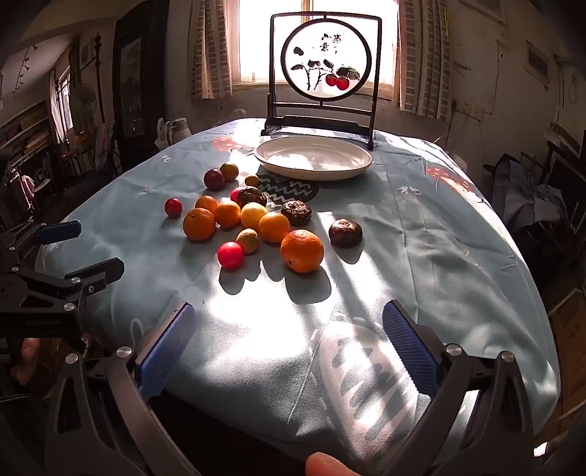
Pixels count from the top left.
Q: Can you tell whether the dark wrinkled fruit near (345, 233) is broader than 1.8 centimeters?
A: yes
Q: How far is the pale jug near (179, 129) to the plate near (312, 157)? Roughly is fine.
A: 95 centimeters
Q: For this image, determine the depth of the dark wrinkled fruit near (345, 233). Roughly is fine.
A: 27 centimeters
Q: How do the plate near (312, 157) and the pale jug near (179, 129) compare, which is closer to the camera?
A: the plate
